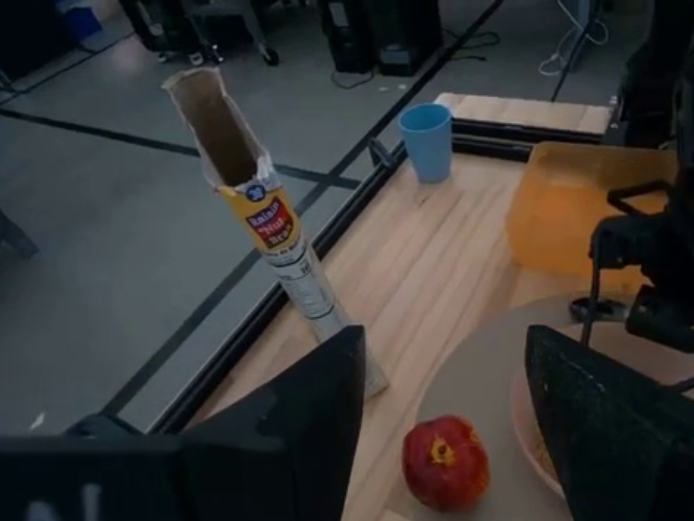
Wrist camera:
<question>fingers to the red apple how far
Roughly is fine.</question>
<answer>The fingertips are 297 mm from the red apple.</answer>
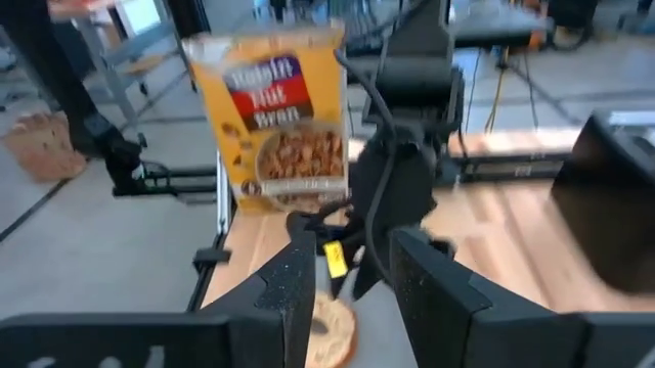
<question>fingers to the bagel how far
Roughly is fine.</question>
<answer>The fingertips are 332 mm from the bagel.</answer>
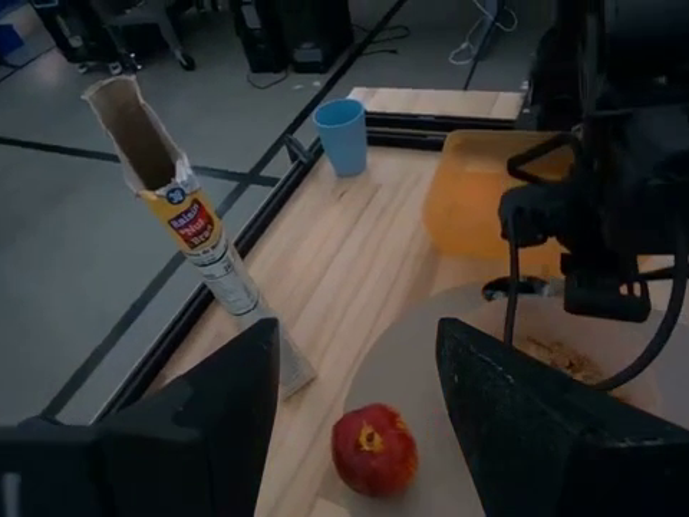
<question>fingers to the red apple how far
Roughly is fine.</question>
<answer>The fingertips are 297 mm from the red apple.</answer>
